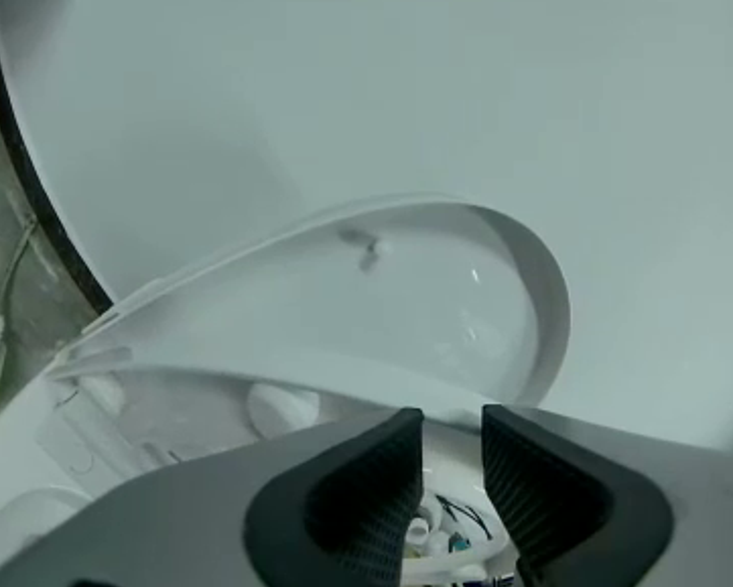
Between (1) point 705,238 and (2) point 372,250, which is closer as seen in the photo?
(2) point 372,250

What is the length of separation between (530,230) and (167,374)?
1.336 feet

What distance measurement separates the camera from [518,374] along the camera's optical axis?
0.357m

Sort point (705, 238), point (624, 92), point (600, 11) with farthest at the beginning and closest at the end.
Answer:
point (705, 238), point (624, 92), point (600, 11)

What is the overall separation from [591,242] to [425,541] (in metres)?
0.604

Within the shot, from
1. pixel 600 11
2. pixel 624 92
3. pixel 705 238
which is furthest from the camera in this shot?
pixel 705 238

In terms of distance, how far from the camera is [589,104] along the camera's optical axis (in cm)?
36.1

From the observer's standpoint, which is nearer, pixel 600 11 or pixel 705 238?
pixel 600 11

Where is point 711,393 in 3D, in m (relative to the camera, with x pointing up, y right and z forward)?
(-0.407, 1.174, 0.642)

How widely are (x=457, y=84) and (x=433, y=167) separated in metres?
0.138

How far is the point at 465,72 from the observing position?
37.7 cm

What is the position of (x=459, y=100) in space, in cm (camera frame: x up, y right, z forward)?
(29.7, 13.1, 40.0)

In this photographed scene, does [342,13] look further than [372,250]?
Yes

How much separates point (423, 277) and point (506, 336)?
13.1 cm

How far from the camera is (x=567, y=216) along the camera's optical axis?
18.12 inches

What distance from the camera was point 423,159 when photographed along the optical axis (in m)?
0.456

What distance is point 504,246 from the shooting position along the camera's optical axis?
294 mm

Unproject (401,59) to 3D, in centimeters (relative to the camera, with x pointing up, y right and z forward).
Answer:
(34.7, 3.5, 38.4)

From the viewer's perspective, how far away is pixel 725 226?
404 mm

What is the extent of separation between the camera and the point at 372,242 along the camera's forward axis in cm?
28.8

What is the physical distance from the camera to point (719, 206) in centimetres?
38.6

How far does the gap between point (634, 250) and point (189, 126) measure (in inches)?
34.59

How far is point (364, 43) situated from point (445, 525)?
0.765m
